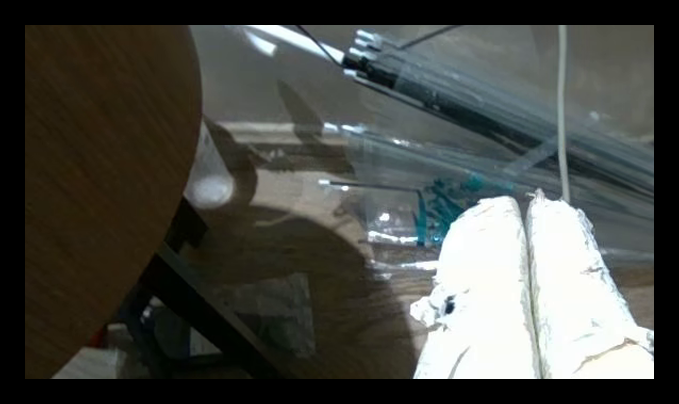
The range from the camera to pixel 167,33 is 15 inches.
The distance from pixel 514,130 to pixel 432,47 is 5 inches.
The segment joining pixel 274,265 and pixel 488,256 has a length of 30 inches.
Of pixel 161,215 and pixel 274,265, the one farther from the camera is pixel 274,265.
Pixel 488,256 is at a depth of 4 inches.
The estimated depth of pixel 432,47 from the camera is 27 inches.
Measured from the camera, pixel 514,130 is 26 inches away.
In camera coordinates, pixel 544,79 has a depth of 28 inches.
